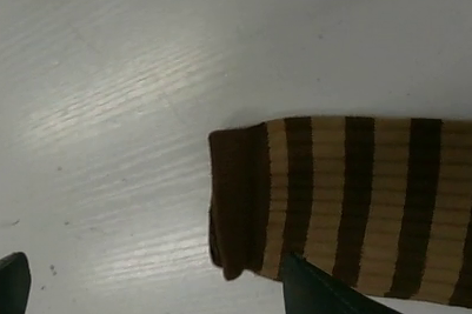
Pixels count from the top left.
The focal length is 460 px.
Lateral offset, tool tip to the brown sock? No need to be exact.

107 millimetres right or so.

How far is the brown sock in front of your fingers, counting only the gripper's forward direction? No need to be exact.

The brown sock: 47 millimetres.

